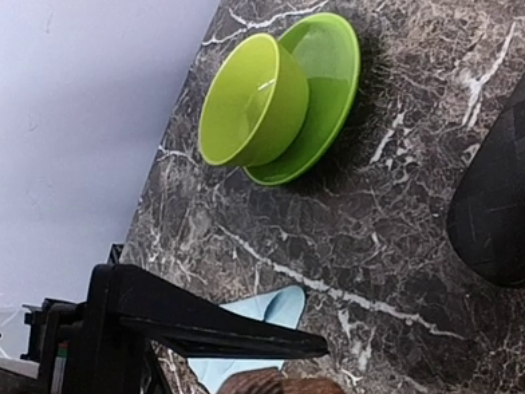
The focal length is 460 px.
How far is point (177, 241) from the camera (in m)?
0.518
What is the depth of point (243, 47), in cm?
36.5
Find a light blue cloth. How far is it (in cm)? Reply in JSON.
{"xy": [280, 308], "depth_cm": 33.9}
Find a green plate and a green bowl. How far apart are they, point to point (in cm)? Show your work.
Green plate: at (322, 42), depth ~ 34.9 cm
Green bowl: at (256, 81), depth ~ 38.9 cm
Gap in the image plane ~ 5.9 cm
Depth gap = 38.9 - 34.9 = 4.0 cm
Total distance = sqrt(gap in the image plane**2 + depth gap**2) = sqrt(5.9**2 + 4.0**2) = 7.1 cm
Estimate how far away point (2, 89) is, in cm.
53.8
